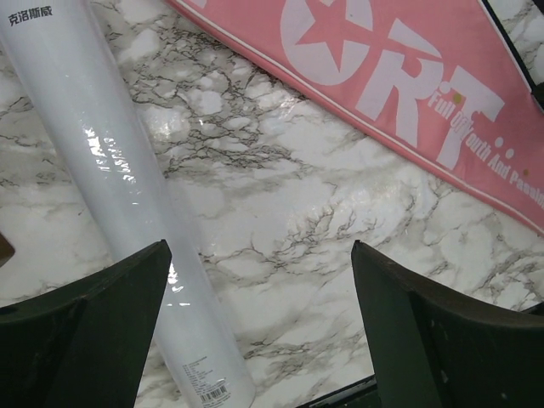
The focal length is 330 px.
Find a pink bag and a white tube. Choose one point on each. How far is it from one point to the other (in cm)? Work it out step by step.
Pink bag: pixel (426, 74), depth ≈ 35.5 cm
White tube: pixel (53, 42), depth ≈ 22.9 cm
Gap across the image ≈ 31.8 cm
Depth gap = 35.5 - 22.9 = 12.6 cm
Total distance = √(gap across the image² + depth gap²) = √(31.8² + 12.6²) = 34.2 cm
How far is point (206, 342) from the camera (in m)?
0.302
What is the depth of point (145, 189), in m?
0.268
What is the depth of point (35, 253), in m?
0.291
